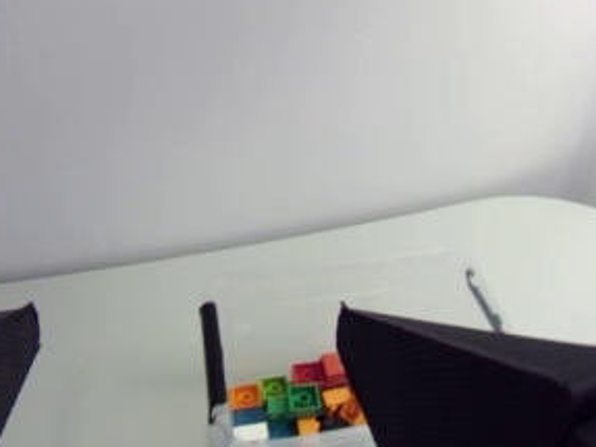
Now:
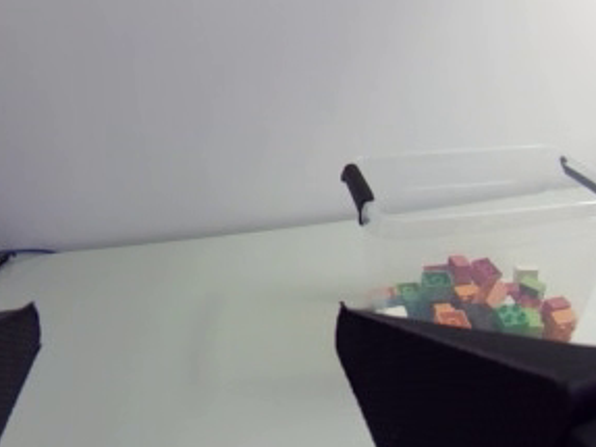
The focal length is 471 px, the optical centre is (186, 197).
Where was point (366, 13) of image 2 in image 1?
[255, 27]
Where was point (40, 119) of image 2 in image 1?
out of view
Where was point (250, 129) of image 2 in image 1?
[108, 167]
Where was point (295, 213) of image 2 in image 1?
[165, 244]
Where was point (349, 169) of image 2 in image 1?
[213, 314]
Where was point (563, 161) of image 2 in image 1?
[473, 270]
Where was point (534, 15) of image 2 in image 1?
[466, 23]
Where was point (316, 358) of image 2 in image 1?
out of view
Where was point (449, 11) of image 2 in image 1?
[362, 21]
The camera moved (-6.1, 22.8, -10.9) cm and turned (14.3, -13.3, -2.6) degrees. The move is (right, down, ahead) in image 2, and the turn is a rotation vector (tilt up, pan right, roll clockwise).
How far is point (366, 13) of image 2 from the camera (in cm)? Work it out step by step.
Match in image 1: (255, 27)
Lens distortion: too large to triangulate
Depth by eye ≈ 67.2 cm
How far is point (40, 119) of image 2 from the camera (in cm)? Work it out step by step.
Match in image 1: out of view, so can't triangulate
Depth by eye ≈ 76.1 cm
